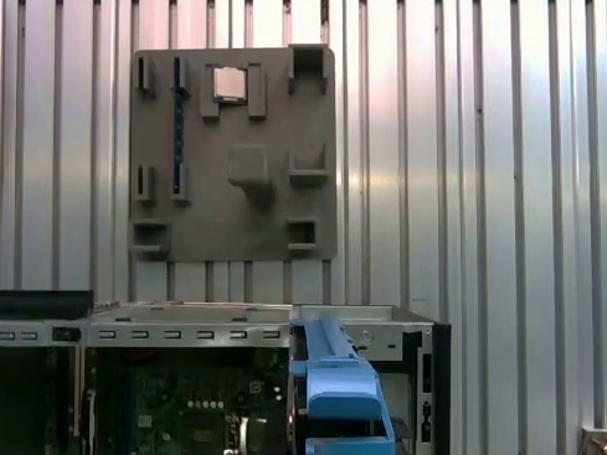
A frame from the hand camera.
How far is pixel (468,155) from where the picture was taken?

about 51.6 cm

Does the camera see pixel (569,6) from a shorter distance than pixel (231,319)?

no

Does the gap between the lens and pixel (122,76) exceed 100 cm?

no

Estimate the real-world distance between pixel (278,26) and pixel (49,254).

about 33.7 cm

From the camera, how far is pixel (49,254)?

about 50.4 cm

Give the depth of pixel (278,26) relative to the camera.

about 52.5 cm

